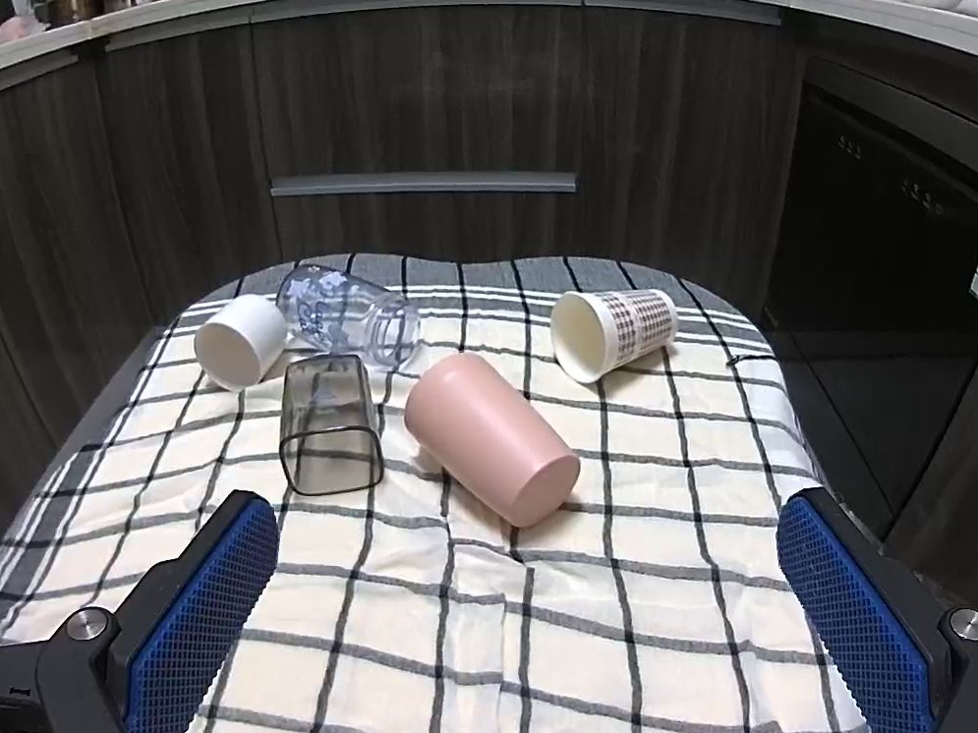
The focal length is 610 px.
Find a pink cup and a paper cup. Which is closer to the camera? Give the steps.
Pink cup: pixel (471, 420), depth: about 36.9 cm
Paper cup: pixel (597, 331), depth: about 47.3 cm
Depths: 36.9 < 47.3
Answer: pink cup
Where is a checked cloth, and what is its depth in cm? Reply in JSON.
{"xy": [597, 712], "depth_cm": 25.8}
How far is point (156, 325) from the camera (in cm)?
125.6
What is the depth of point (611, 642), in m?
0.30
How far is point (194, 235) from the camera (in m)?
1.13
